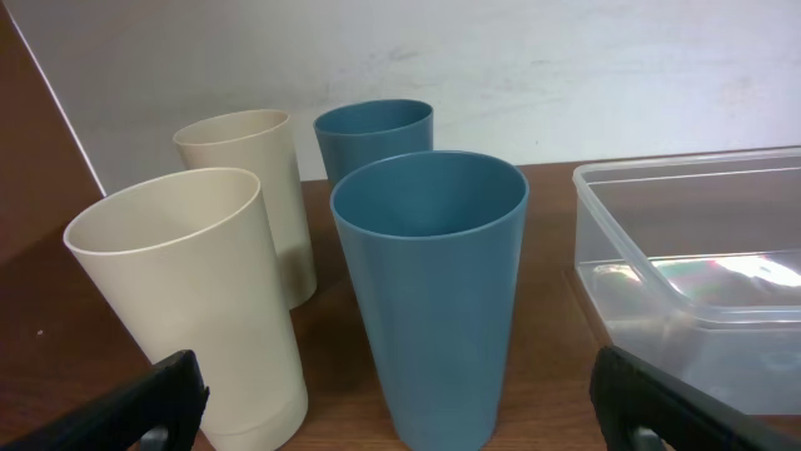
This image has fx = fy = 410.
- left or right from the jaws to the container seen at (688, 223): right
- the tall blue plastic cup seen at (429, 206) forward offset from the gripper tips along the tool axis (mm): 151
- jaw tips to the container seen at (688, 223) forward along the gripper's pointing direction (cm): 25.7
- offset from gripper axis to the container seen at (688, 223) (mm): right: 259, down: 85
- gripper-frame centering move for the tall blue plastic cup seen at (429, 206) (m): right: 0.017, down: 0.023
